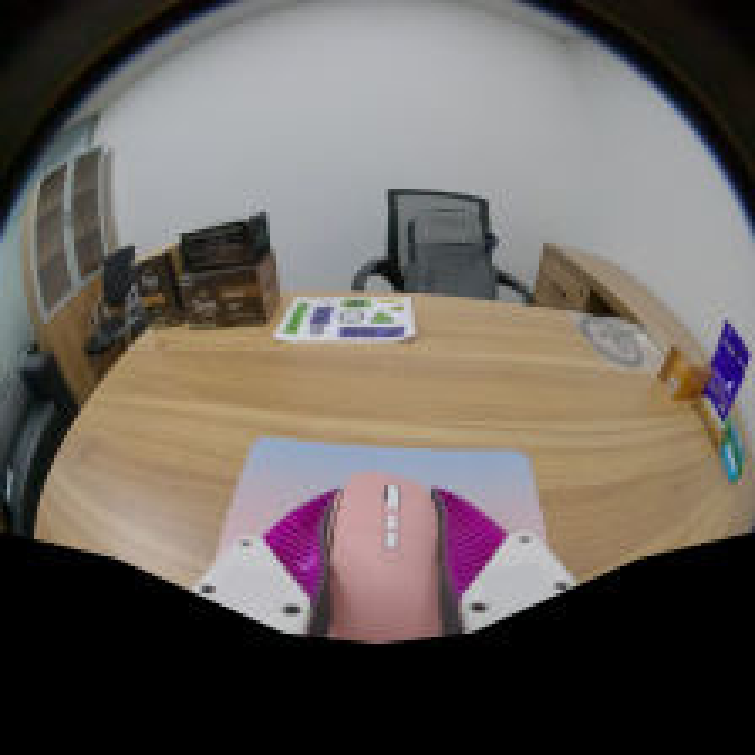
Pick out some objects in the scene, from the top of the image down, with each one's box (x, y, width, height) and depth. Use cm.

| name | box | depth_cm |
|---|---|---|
| black office chair | [351, 189, 182, 114] | 103.8 |
| wooden cabinet | [533, 243, 84, 74] | 96.6 |
| brown cardboard box | [131, 246, 54, 81] | 39.2 |
| brown cardboard box | [179, 249, 101, 81] | 40.5 |
| white sticker sheet | [273, 297, 142, 47] | 45.1 |
| pastel mouse pad | [216, 438, 330, 118] | 23.7 |

